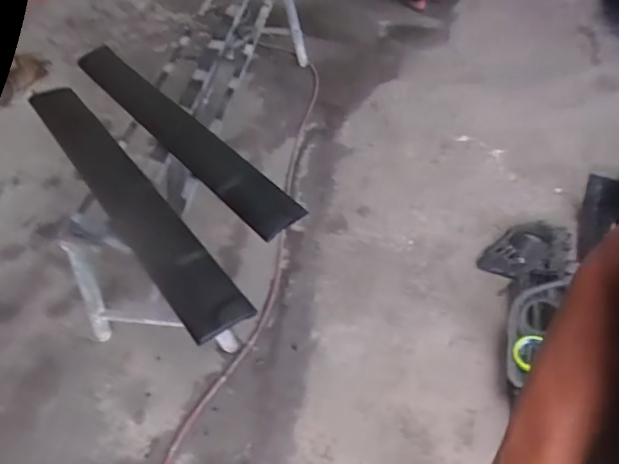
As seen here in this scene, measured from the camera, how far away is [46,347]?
1.50 m

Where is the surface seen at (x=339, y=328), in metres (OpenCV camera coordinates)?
(0.093, 0.297, 1.522)

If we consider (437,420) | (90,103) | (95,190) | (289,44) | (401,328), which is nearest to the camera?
(95,190)

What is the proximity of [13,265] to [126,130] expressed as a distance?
71.3 cm

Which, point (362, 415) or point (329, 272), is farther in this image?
point (329, 272)

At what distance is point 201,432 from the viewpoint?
1.36 m

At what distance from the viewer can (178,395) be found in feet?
4.67

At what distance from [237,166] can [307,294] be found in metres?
0.52

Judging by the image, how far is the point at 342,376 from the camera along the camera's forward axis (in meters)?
1.43

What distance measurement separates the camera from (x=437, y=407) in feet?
4.40

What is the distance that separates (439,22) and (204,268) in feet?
7.23

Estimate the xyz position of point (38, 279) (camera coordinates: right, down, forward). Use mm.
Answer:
(-910, 160, 1657)

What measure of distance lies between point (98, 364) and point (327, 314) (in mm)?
701

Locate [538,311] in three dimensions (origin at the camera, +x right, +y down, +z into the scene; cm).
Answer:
(62.6, 21.6, 135.1)

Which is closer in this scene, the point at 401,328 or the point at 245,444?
the point at 245,444

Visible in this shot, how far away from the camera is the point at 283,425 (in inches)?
53.79

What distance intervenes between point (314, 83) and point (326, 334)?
1.31 metres

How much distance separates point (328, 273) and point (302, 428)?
49.5 centimetres

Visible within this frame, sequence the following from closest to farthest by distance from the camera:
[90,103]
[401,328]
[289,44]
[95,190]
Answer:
[95,190]
[401,328]
[90,103]
[289,44]

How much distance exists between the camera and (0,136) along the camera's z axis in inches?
78.33

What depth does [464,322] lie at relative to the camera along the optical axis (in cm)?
148.2

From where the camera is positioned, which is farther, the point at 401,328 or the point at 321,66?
the point at 321,66

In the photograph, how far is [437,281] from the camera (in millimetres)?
1579
